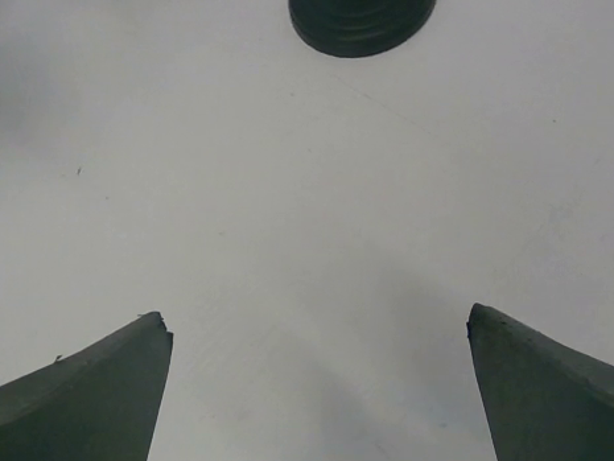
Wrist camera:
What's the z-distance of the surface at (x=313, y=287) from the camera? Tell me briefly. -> Depth: 323 millimeters.
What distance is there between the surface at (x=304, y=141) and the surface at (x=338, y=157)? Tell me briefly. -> Close to 29 millimeters.
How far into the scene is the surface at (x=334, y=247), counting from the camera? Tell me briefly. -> Its depth is about 331 millimeters.
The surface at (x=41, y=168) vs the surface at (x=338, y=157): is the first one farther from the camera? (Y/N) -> Y
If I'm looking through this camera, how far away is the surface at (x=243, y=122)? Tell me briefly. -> Close to 385 millimeters.
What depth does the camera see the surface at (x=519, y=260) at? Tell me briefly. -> It's roughly 301 millimeters from the lens.
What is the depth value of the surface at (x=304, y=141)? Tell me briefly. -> 367 millimeters or so.
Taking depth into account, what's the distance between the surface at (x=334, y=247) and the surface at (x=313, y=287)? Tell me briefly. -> 29 millimeters or so.
